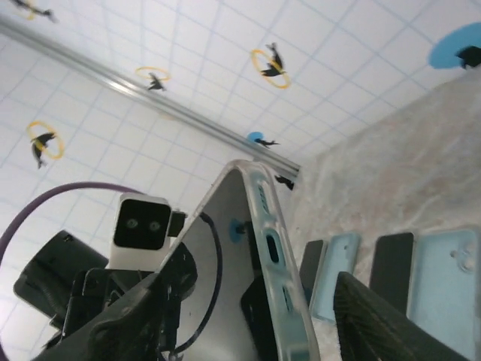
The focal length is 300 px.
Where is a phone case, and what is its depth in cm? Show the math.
Pixel: (340, 259)
Edge pixels: (318, 319), (348, 233)
Apparent size = √((348 − 318)² + (319 − 233)²) = 91 px
Physical size ≈ 15.1 cm
Distance = focal length × physical size ÷ apparent size = 300 × 15.1 ÷ 91 = 49.8 cm
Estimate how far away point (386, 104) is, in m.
0.564
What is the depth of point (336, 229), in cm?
56.1
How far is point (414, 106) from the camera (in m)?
0.503
